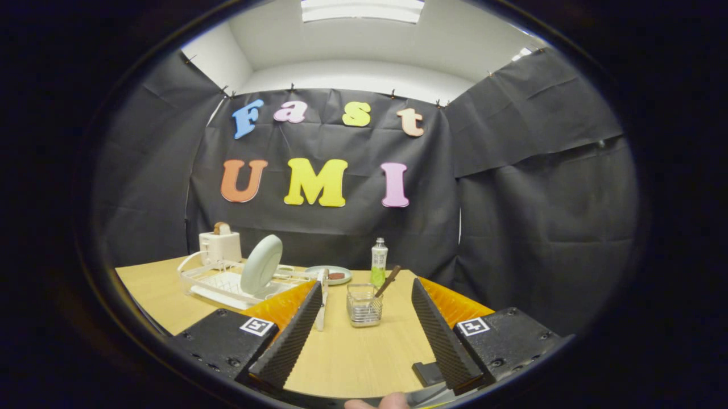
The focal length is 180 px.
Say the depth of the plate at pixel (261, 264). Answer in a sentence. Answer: It's about 34.9 cm away.
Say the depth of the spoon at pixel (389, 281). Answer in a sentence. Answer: It's about 39.5 cm away.
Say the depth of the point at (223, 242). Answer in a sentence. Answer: It's about 56.9 cm away.
